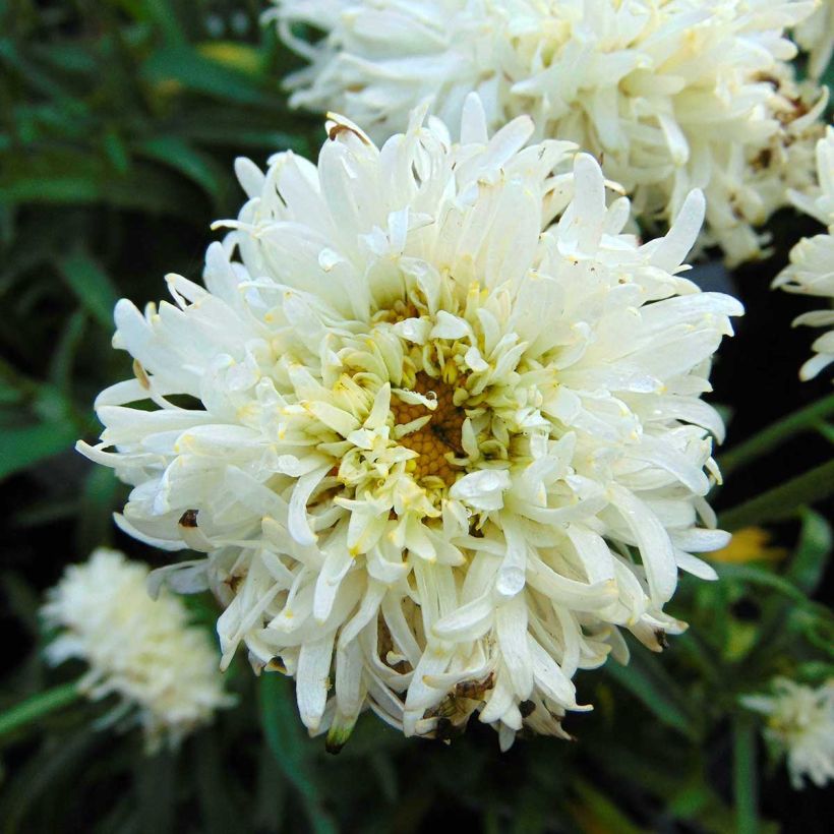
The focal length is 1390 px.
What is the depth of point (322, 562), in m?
0.167
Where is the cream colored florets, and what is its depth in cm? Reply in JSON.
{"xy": [426, 426], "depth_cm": 18.3}
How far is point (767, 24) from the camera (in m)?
0.199
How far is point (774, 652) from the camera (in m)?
0.268
